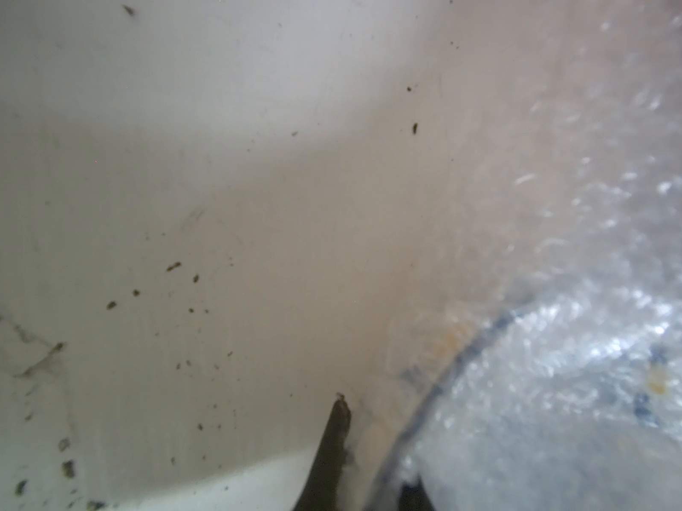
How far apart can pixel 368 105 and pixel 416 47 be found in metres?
0.026

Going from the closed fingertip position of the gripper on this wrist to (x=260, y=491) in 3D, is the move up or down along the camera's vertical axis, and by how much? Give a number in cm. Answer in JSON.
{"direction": "down", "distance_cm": 2.7}

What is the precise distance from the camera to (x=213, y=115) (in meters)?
0.084

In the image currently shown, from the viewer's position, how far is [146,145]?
0.265 ft

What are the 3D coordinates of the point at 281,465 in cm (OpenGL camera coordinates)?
(-2.1, -7.0, -10.4)

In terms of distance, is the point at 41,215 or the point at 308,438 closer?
the point at 41,215

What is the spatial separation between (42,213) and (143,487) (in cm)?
7.9

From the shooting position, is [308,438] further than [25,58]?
Yes

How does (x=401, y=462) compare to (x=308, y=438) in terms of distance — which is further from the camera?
(x=308, y=438)

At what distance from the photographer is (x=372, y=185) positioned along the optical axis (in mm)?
97

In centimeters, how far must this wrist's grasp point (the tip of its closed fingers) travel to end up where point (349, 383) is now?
1.3

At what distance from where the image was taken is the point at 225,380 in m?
0.094

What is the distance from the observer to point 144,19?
77 millimetres

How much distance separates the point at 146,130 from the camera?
0.264 feet

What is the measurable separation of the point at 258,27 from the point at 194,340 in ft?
0.288

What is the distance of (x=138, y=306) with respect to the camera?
8.5cm

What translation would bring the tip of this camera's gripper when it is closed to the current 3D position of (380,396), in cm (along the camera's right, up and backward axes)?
(0.7, 0.3, -0.6)

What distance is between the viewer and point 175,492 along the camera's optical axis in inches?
3.74

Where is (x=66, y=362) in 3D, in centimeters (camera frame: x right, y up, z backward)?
(-7.3, -2.7, -8.3)

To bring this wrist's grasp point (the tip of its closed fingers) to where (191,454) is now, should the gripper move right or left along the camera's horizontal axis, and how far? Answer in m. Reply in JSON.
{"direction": "left", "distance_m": 0.055}

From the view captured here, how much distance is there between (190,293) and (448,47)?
115 millimetres

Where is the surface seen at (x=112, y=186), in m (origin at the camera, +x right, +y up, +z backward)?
(-0.060, 0.017, -0.080)

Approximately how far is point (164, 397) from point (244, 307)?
1.31 inches

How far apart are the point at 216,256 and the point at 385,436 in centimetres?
6.7

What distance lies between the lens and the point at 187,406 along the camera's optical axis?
0.303 ft
